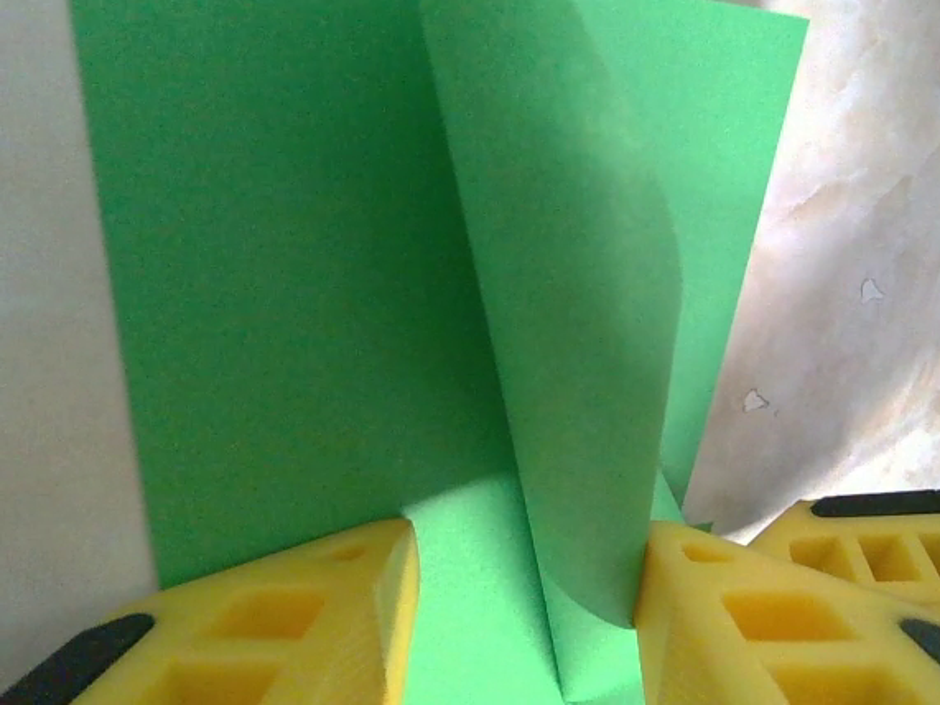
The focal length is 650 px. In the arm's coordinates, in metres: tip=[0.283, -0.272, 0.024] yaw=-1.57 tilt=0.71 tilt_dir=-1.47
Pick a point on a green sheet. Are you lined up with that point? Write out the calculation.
Green sheet: at (316, 387)
Spot straight below the gripper: (521, 551)
Gap right in the image ≈ -0.023 m
Gap up in the image ≈ 0.031 m
Image right, in the arm's axes = (cos(yaw), sin(yaw)) = (cos(-1.57), sin(-1.57)) = (0.001, -1.000)
Image up, in the arm's axes = (-sin(yaw), cos(yaw)) = (1.000, 0.001)
Move = gap right · image right + gap up · image up = -0.023 · (0.001, -1.000) + 0.031 · (1.000, 0.001) = (0.031, 0.023) m
Goal = tip + move = (0.283, -0.272) + (0.031, 0.023) = (0.314, -0.249) m
Length of the move = √(0.031² + 0.023²) = 0.039 m
Lined up (within 0.02 m)? 0.039 ≥ 0.02, so no
